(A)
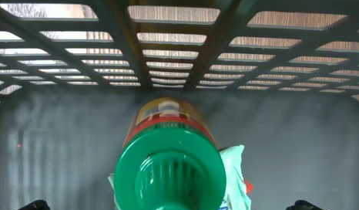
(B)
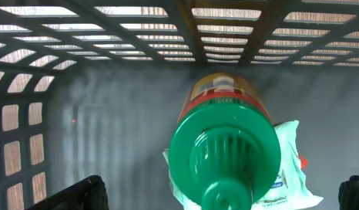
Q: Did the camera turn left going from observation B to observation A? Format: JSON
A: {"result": "no"}
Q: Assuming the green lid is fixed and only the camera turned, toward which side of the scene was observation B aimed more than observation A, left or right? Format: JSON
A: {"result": "left"}
